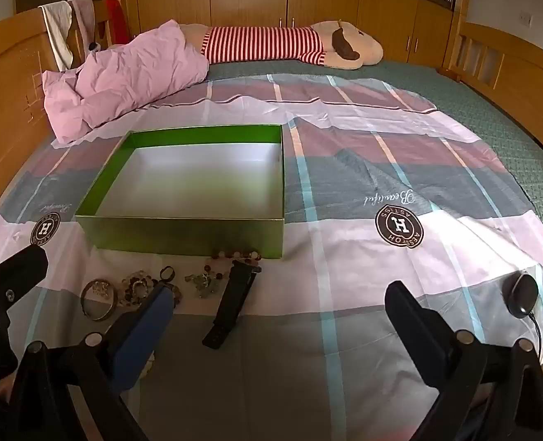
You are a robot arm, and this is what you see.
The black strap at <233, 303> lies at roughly 25.3 cm from the camera.
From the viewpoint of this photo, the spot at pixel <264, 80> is 73.2 cm away.
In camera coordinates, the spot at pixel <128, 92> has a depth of 56.7 cm.
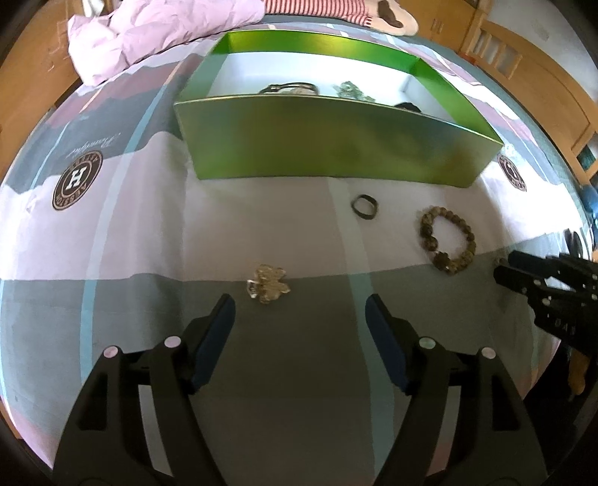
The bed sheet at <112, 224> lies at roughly 14.0 cm from the camera.
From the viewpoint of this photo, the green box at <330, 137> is 14.2 cm away.
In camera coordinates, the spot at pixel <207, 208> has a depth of 15.6 cm.
